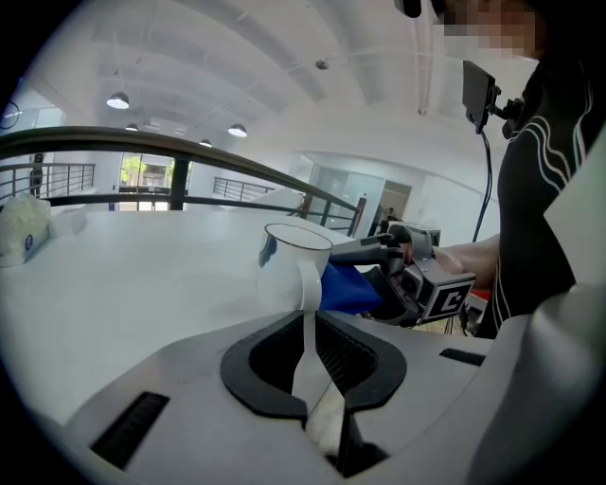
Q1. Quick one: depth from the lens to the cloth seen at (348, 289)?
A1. Looks like 0.149 meters.

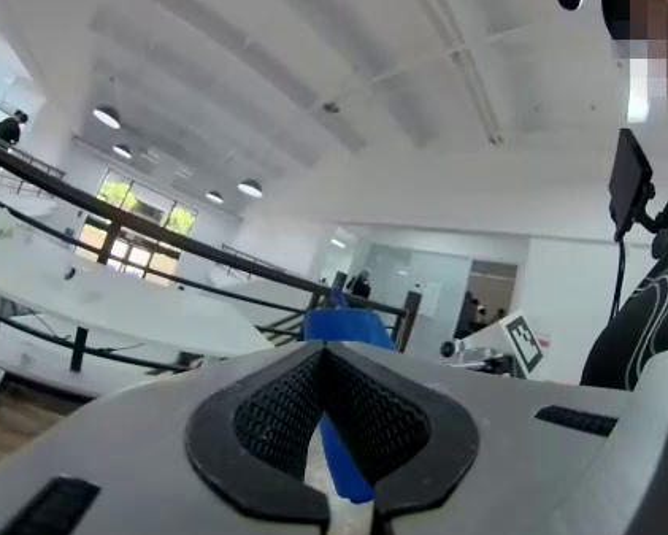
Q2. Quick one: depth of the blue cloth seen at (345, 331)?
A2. Looks like 0.181 meters.

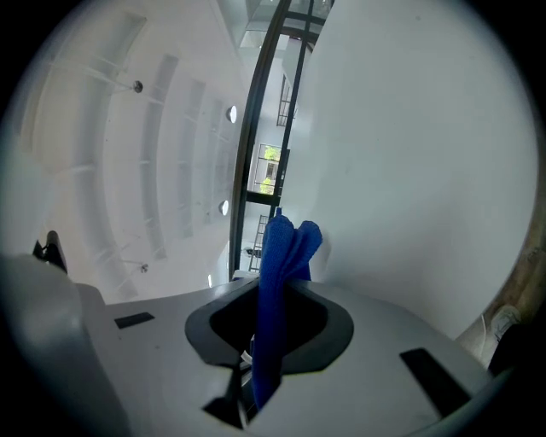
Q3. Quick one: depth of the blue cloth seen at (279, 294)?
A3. Looks like 0.085 meters.

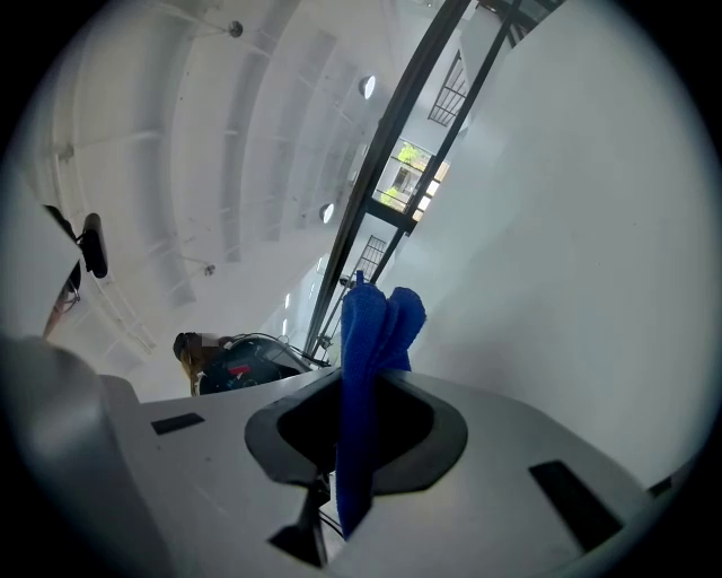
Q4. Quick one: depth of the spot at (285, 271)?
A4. Looks like 4.465 meters.

